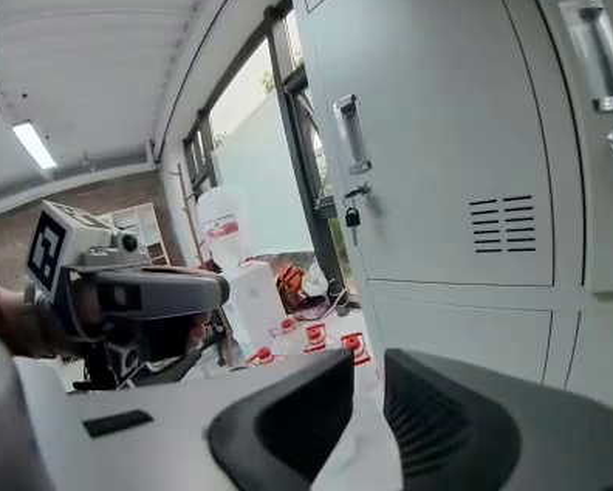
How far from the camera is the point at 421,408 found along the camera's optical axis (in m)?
0.07

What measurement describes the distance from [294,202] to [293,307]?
79.2 centimetres

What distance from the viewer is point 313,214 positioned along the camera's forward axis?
5.024 feet

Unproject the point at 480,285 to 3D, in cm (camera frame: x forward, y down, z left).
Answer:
(22.6, 5.1, -20.4)

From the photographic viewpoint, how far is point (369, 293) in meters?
0.37

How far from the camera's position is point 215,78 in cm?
220.8

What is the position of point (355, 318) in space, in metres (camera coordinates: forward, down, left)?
(1.417, 0.462, -0.294)

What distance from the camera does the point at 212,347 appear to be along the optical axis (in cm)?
233.5

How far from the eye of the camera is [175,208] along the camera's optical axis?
3.96 metres

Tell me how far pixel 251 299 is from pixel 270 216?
3.241 feet

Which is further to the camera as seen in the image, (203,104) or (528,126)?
(203,104)

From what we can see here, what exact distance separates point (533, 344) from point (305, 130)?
1.58 meters

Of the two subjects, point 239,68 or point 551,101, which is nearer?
point 551,101

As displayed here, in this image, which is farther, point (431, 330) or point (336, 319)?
point (336, 319)

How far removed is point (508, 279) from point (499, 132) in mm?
162

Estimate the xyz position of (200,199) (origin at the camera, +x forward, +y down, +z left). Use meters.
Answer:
(1.376, -0.266, 0.634)

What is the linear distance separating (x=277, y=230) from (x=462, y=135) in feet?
6.57

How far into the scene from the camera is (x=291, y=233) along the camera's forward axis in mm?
1994

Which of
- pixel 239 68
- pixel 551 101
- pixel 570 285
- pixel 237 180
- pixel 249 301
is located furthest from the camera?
pixel 237 180

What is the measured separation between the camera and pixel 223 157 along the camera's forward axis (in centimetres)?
266.1

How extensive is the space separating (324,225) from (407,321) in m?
1.26

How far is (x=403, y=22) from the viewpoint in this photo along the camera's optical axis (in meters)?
0.19

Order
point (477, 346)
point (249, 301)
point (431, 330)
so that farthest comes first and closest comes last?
point (249, 301)
point (431, 330)
point (477, 346)
